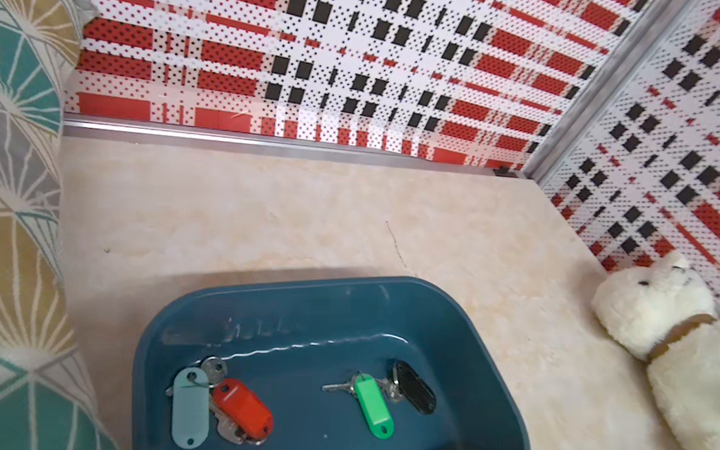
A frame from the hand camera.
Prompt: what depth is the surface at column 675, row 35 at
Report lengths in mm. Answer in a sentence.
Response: Seen from the camera, the surface at column 675, row 35 lies at a depth of 619 millimetres.

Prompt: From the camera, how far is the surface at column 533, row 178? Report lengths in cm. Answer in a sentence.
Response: Relative to the camera, the surface at column 533, row 178 sits at a depth of 78.5 centimetres.

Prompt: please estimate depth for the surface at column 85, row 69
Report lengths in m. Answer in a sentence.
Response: The surface at column 85, row 69 appears at a camera distance of 0.429 metres.

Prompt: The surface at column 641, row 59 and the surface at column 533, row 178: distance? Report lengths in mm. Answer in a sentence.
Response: The direct distance between the surface at column 641, row 59 and the surface at column 533, row 178 works out to 231 millimetres.

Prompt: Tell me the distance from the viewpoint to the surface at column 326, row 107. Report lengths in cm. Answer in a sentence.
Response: From the lens, the surface at column 326, row 107 is about 57.2 centimetres away.

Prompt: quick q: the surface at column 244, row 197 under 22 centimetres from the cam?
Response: no

